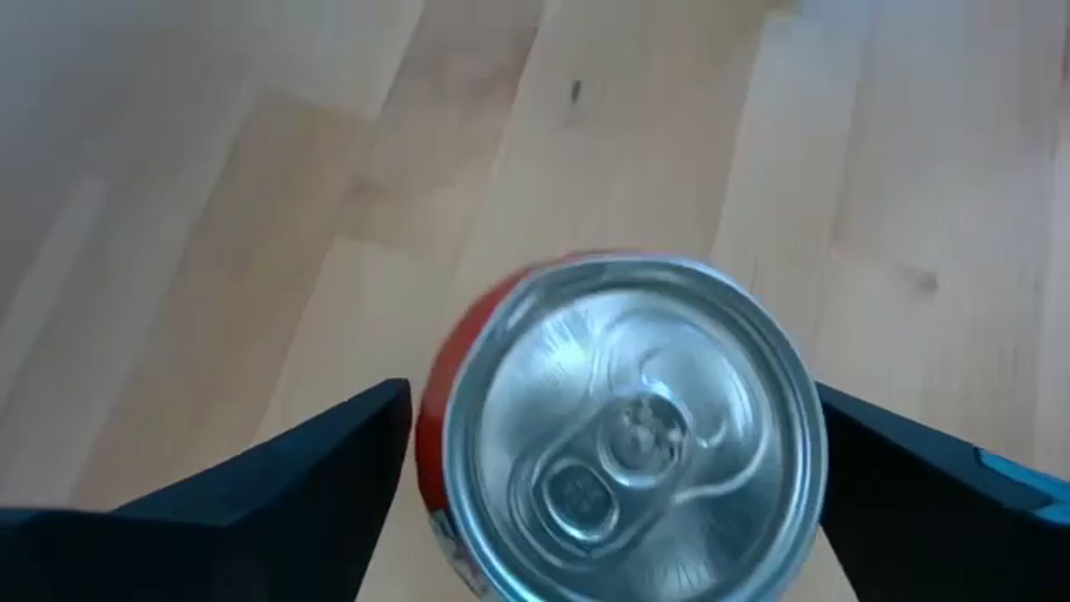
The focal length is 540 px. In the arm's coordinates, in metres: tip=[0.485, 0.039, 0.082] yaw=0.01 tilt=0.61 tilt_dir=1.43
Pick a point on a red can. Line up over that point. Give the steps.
Red can: at (627, 443)
Where the gripper would land: (589, 400)
Error right in the image ≈ 0.002 m
Error up in the image ≈ -0.009 m
Image right, in the arm's axes = (cos(yaw), sin(yaw)) = (cos(0.01), sin(0.01)) = (1.000, 0.010)
Image up, in the arm's axes = (-sin(yaw), cos(yaw)) = (-0.010, 1.000)
Move = error right × image right + error up × image up = 0.002 × (1.000, 0.010) + (-0.009) × (-0.010, 1.000) = (0.002, -0.009) m
Target = tip + move = (0.485, 0.039) + (0.002, -0.009) = (0.487, 0.030) m
Distance to move = √(0.002² + (-0.009)²) = 0.009 m
Lined up before moving (within 0.02 m)? 0.009 < 0.02, so yes
